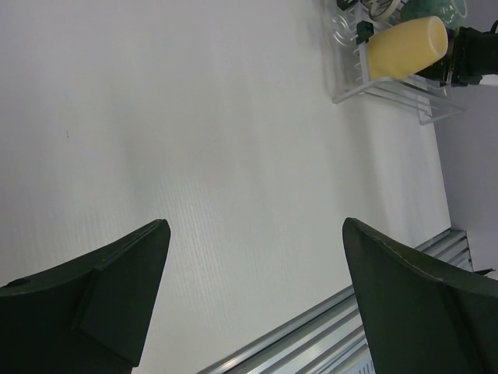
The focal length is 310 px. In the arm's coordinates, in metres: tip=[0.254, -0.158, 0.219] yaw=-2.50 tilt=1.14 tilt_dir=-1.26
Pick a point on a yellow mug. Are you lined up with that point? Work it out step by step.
Yellow mug: pixel (408, 47)
Going straight down, the gripper lands at: (143, 232)
Offset right in the image ≈ 0.325 m
Offset up in the image ≈ 0.264 m
Image right, in the arm's axes = (cos(yaw), sin(yaw)) = (cos(-2.50), sin(-2.50)) = (-0.801, -0.598)
Image up, in the arm's axes = (-sin(yaw), cos(yaw)) = (0.598, -0.801)
Move = offset right × image right + offset up × image up = 0.325 × (-0.801, -0.598) + 0.264 × (0.598, -0.801) = (-0.102, -0.406) m
Goal = tip + move = (0.254, -0.158) + (-0.102, -0.406) = (0.152, -0.564) m
Length of the move = √((-0.102)² + (-0.406)²) = 0.419 m
Lined up (within 0.02 m)? 0.419 ≥ 0.02, so no
